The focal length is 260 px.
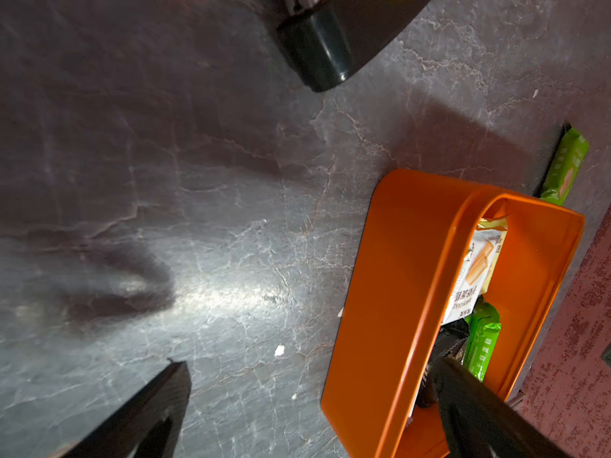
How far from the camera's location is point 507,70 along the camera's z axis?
18.7 cm

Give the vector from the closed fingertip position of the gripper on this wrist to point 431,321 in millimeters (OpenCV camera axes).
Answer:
(59, -7, 29)

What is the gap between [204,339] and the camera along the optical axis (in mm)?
129

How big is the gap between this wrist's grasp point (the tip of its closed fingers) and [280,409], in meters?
0.102

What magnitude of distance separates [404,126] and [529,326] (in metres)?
0.223

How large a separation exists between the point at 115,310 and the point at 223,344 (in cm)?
5.2

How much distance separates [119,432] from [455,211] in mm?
139

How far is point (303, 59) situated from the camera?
9.3cm

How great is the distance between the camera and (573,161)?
26.9 centimetres

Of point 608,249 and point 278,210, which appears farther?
point 608,249

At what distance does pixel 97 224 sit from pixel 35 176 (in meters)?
0.021

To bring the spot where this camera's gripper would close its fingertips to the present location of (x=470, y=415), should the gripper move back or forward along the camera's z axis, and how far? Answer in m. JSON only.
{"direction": "back", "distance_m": 0.022}

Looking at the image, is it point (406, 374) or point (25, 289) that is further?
point (406, 374)

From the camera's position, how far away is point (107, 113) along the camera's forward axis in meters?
0.086

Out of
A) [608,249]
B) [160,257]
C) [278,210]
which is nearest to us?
[160,257]

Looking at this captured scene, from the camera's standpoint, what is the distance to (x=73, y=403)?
0.108m

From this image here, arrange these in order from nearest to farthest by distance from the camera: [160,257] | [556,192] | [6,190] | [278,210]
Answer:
[6,190] → [160,257] → [278,210] → [556,192]

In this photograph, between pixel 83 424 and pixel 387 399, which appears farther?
pixel 387 399

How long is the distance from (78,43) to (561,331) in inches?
32.46

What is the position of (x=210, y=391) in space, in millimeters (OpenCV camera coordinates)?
(-51, 81, 140)

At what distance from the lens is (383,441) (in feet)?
0.479

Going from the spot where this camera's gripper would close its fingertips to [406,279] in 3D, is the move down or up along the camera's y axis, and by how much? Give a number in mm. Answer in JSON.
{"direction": "up", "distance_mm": 25}

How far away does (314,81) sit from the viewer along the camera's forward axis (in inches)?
3.90

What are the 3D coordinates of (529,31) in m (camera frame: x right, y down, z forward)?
(0.168, -0.138, 0.186)

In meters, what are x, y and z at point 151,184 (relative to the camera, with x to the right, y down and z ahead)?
(-0.058, -0.016, 0.098)

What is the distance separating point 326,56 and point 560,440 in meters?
0.842

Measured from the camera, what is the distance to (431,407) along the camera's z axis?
230mm
